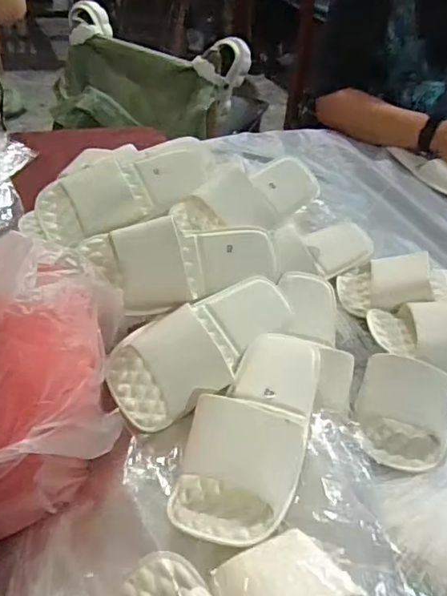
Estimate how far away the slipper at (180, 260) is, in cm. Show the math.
Opposite edges: (109, 280), (269, 235)
Actual size across the view ≈ 19.5 cm
Size in pixels = sqrt((269 - 109)^2 + (280 - 235)^2) = 166 px
Focal length ≈ 530 px
Depth = focal length * actual size / size in pixels = 530 * 19.5 / 166 = 62.3 cm
